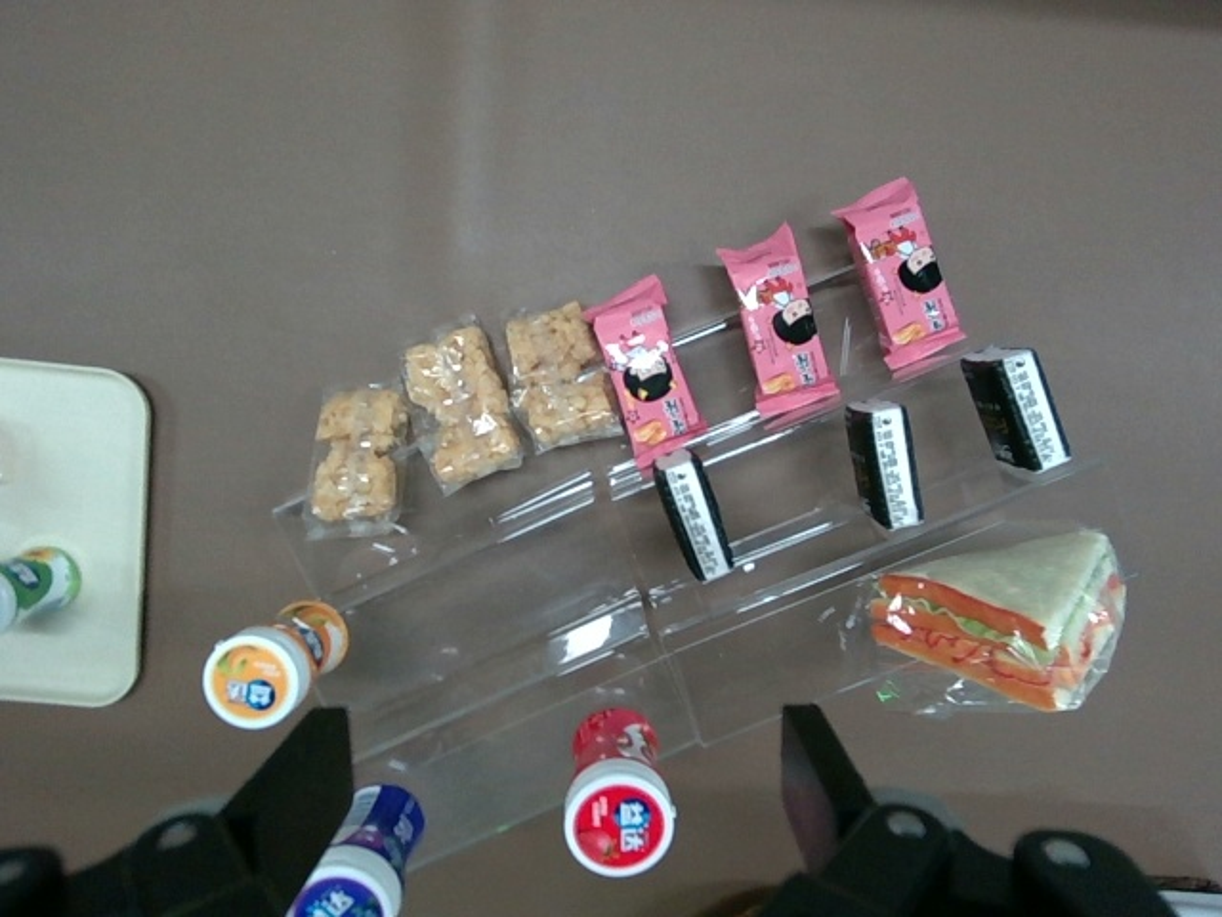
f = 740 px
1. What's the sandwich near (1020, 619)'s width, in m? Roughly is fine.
0.12 meters
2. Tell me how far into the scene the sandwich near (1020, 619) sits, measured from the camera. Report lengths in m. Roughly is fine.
0.34 meters
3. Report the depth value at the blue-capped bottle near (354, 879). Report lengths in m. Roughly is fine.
0.36 meters
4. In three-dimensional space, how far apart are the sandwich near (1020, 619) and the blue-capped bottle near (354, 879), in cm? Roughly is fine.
35 centimeters
